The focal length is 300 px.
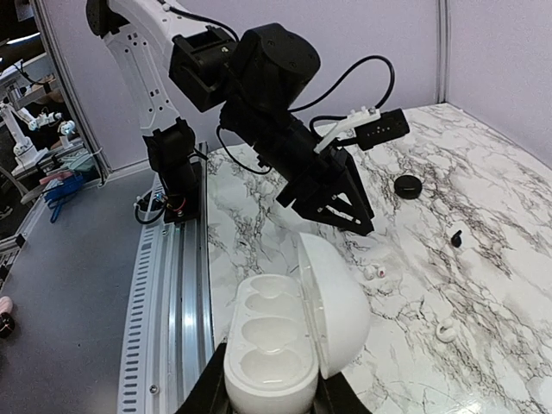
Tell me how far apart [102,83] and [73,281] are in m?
0.469

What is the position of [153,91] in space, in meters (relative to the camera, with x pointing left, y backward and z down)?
(0.187, -0.434, -0.183)

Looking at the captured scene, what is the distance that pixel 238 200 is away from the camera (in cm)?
53.1

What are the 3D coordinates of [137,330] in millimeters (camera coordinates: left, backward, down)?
(174, -345, 167)

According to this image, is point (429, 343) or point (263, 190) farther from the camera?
point (263, 190)

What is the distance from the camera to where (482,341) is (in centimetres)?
24.4

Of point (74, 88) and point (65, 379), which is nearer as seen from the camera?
point (65, 379)

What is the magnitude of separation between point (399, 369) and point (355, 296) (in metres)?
0.257

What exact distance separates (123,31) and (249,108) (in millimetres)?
280

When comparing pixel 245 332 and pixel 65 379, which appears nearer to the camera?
pixel 245 332

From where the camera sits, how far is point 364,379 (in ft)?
0.827

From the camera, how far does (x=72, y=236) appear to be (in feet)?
1.780

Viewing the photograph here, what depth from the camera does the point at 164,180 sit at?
537mm

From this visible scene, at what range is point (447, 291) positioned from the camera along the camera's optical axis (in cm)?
30.7

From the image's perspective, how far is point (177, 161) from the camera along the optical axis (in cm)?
51.4

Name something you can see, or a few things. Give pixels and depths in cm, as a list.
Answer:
- white charging case [274, 346]: 7.1 cm
- metal rail [168, 294]: 38.8 cm

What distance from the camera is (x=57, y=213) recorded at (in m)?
0.625

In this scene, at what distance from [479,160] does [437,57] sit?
432mm
